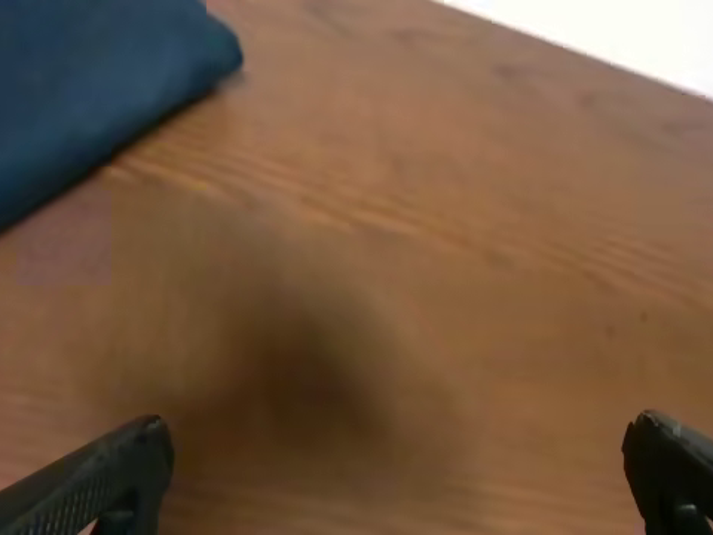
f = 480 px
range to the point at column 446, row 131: 39.5 cm
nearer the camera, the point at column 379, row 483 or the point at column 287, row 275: the point at column 379, row 483
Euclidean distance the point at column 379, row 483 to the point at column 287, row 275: 12.2 cm
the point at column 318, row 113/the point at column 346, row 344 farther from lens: the point at column 318, row 113
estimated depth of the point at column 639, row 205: 40.6 cm
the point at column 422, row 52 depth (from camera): 45.5 cm
